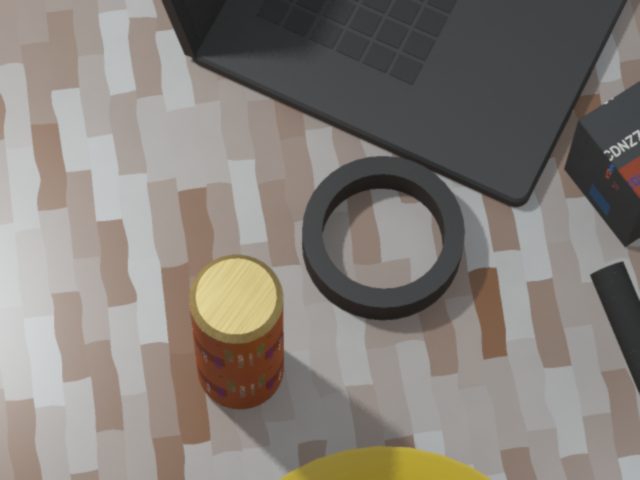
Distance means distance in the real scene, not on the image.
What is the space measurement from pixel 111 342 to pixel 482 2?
0.328 m

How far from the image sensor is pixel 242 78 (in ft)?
4.750

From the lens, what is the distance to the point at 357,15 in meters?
1.463

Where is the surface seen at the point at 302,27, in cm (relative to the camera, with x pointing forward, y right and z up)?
(145.9, -1.1, 13.7)

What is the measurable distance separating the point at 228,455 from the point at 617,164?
0.293 m

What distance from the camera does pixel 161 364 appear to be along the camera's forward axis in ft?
4.556

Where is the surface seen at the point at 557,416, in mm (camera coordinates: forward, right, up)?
(1380, 145, -108)

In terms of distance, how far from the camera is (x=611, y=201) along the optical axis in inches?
54.93

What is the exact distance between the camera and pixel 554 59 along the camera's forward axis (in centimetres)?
145.4

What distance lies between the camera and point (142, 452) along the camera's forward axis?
4.489ft

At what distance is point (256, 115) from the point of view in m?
1.450

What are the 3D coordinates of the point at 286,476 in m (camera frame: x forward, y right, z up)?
(1.341, -0.020, -0.140)

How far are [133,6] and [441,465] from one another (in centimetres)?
37.1

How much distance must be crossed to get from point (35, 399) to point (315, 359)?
0.173m

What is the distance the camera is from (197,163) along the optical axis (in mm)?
1438

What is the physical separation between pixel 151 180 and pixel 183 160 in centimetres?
2.4

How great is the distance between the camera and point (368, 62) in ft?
4.759

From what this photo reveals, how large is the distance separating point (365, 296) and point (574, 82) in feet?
0.666
